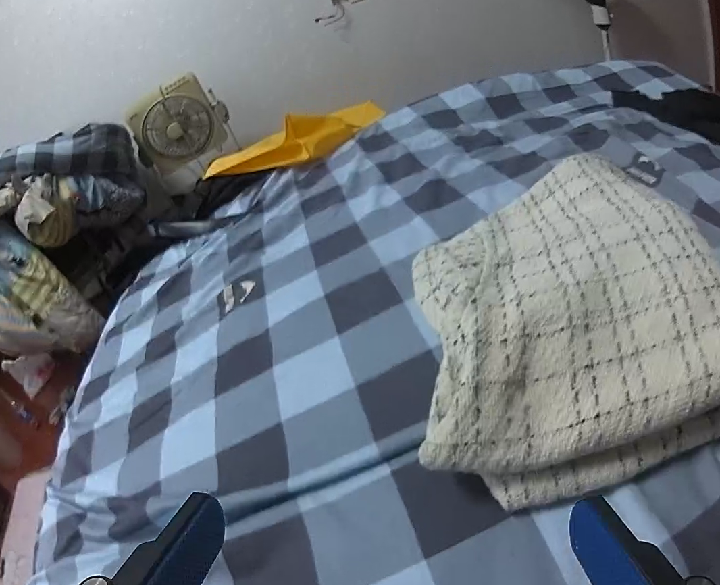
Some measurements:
The additional distance from the camera to the surface at (336, 61), beyond the surface at (223, 189), is 0.91 m.
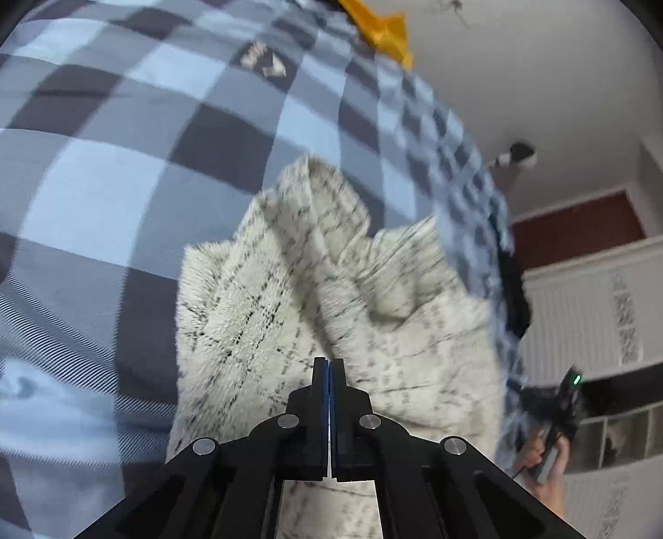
The additional distance from the camera to the surface at (528, 471), beyond the surface at (251, 339), is 0.08 m.
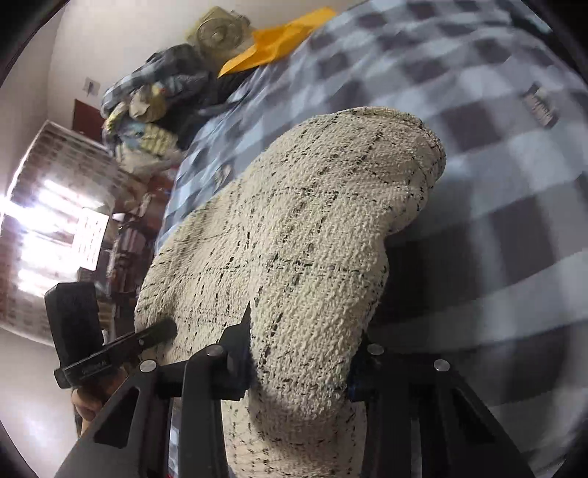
The additional distance from the camera to the surface at (485, 194), beyond the surface at (395, 190), is 0.05 m.
